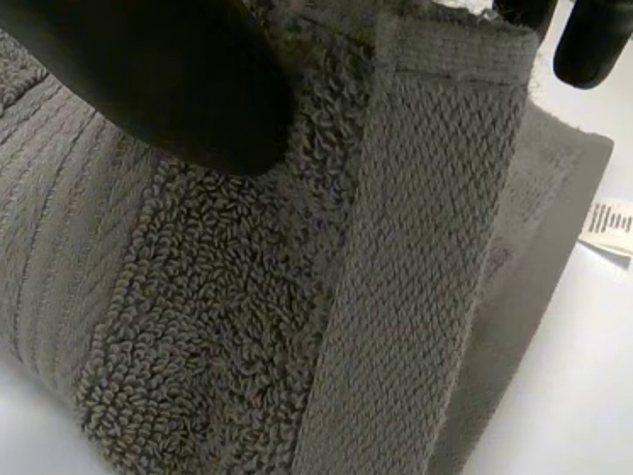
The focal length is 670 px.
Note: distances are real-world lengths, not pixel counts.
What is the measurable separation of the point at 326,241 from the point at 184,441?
5.5cm

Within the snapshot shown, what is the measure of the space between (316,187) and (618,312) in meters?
0.185

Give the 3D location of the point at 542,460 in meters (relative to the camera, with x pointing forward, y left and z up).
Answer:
(0.192, -0.065, -0.064)

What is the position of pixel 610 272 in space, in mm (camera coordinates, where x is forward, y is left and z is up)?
(270, -119, -14)

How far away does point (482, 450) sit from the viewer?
18.7 cm

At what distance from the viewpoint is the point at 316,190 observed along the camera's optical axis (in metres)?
0.111

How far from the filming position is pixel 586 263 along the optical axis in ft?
0.875

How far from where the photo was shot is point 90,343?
0.447 feet

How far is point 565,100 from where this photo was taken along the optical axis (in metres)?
0.406

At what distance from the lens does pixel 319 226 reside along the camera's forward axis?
4.46 inches

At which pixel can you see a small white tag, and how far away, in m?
(613,229), 0.297 m

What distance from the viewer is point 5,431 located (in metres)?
0.145

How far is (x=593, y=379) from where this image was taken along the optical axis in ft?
0.727
